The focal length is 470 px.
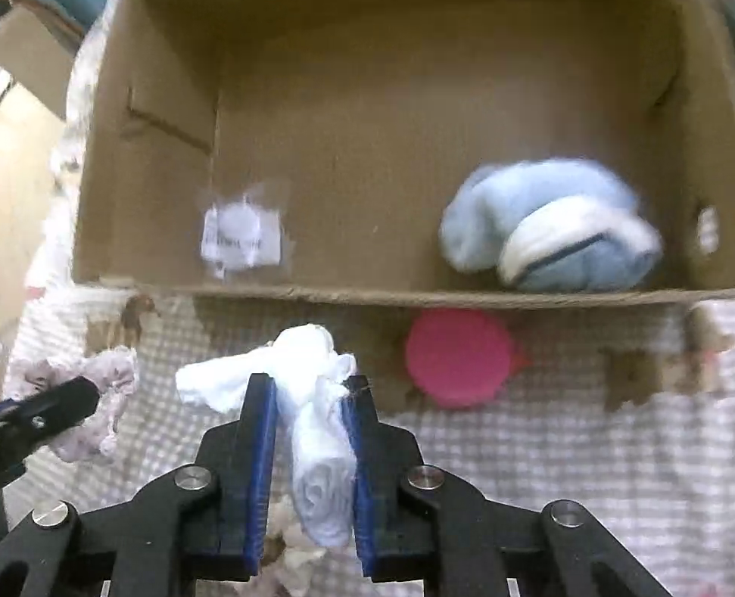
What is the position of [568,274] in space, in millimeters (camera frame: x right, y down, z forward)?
(68, -7, 147)

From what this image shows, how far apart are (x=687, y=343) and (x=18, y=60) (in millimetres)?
1131

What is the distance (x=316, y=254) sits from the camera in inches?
9.94

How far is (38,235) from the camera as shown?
1.22 m

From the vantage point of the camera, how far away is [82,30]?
1.472ft

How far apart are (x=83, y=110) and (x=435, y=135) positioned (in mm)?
397

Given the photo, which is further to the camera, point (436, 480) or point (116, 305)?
point (116, 305)

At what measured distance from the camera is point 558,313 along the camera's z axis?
0.21 meters

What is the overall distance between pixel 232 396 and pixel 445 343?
3.76 inches

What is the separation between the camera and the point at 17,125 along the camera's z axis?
1.66 m

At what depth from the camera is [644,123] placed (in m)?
0.20

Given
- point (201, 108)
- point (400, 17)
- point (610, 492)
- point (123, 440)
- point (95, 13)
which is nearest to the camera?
point (610, 492)

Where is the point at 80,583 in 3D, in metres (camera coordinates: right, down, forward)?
(-0.045, 0.049, 0.055)

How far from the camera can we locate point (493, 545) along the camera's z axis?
0.06 metres

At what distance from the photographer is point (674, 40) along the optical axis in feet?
0.49

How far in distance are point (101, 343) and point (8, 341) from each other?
1156 mm

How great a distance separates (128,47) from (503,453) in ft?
0.91

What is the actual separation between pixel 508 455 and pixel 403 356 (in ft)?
0.22

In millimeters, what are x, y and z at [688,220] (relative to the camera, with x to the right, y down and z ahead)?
(146, -32, 171)

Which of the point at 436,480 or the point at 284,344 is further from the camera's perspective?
the point at 284,344

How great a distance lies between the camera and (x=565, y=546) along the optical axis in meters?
0.06

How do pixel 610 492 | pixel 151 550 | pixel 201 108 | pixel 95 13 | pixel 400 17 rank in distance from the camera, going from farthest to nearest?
pixel 95 13, pixel 201 108, pixel 400 17, pixel 610 492, pixel 151 550

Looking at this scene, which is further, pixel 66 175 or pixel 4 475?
pixel 66 175
